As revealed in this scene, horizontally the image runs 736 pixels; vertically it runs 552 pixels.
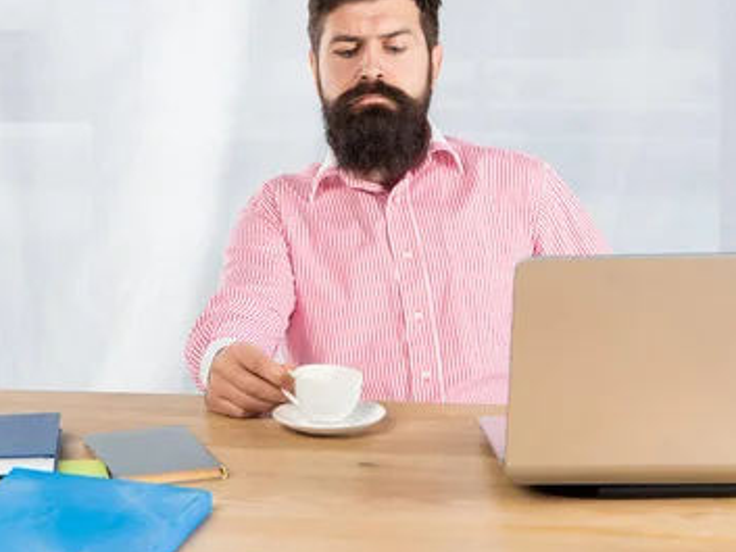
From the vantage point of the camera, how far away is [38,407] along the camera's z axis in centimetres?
195

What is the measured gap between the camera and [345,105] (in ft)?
8.08

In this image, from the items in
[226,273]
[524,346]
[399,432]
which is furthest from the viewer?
[226,273]

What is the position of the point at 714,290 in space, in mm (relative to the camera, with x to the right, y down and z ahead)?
(350, 15, 1433)

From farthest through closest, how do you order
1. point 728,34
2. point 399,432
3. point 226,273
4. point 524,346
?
point 728,34 > point 226,273 > point 399,432 > point 524,346

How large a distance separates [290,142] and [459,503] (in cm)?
188

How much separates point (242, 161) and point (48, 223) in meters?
0.51

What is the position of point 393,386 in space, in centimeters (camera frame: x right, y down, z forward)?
(4, 19, 238)

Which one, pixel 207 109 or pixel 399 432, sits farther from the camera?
pixel 207 109

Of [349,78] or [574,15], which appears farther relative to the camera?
[574,15]

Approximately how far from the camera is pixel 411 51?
98.4 inches

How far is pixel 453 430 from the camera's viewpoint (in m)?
1.81

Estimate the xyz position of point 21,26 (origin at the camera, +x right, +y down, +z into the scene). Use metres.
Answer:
(-0.83, -0.60, 3.36)

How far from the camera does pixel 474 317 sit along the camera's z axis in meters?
2.39

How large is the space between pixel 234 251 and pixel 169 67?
3.31 feet

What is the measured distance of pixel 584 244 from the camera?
2.50 meters

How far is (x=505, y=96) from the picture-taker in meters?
3.24

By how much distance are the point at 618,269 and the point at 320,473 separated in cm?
45

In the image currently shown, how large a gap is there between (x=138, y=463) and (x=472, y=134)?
5.86 feet

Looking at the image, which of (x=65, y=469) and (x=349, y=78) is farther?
(x=349, y=78)

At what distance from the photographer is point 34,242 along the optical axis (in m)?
3.44

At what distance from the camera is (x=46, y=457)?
5.28 feet

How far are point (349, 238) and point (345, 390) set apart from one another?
66 centimetres
